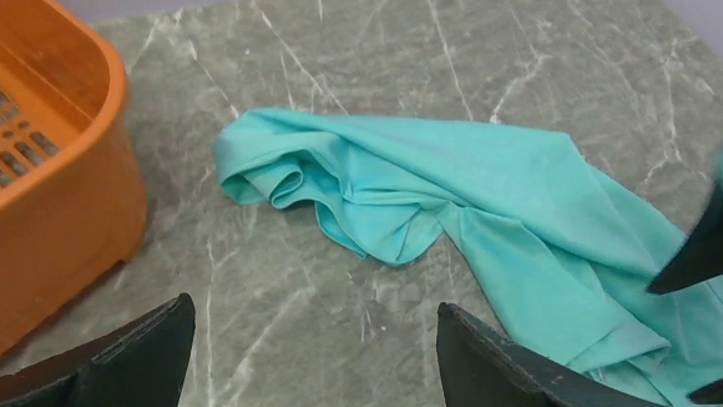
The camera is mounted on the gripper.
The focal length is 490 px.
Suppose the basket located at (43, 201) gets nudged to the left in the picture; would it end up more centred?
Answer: no
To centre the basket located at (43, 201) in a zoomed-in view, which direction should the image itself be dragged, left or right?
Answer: right
